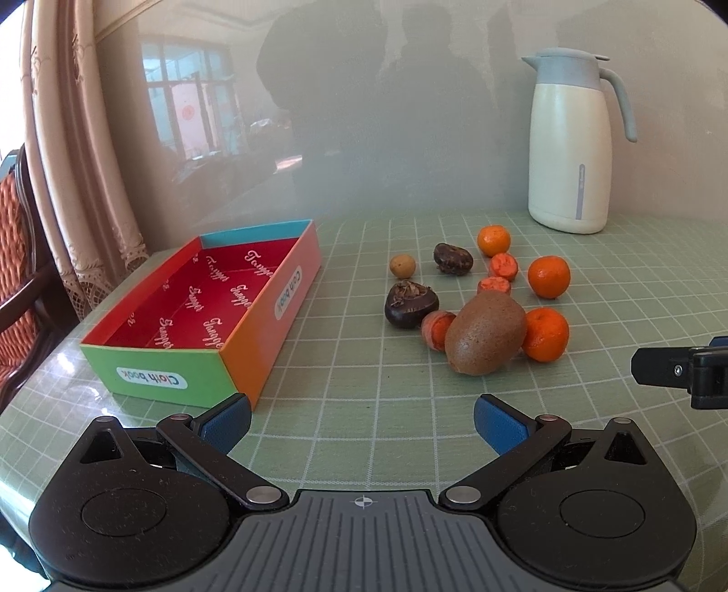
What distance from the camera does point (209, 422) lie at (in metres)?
0.099

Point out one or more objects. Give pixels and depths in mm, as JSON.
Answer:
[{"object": "box", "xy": [255, 328], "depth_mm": 240}, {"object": "green checked counter", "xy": [364, 401], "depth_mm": 230}]

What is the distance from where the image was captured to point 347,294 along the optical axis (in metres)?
0.354

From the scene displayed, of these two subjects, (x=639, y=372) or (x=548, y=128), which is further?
(x=548, y=128)

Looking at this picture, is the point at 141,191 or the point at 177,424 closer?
the point at 177,424

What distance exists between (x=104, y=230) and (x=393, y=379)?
67.4cm

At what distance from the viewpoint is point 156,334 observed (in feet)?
1.089

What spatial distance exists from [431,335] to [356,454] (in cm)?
10.4

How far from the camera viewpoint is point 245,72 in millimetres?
449

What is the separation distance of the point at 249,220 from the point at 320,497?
2.031 feet

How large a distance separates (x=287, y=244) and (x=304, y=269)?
7.1cm

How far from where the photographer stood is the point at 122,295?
0.444 m

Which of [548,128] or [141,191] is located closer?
[548,128]

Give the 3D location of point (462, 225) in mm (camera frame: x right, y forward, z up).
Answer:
(145, 473, 131)

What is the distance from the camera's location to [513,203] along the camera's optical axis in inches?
20.84

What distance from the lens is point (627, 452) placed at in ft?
0.223

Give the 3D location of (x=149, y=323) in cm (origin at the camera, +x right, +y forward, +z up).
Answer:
(-24.0, 32.5, -1.0)

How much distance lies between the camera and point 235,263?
0.436 m
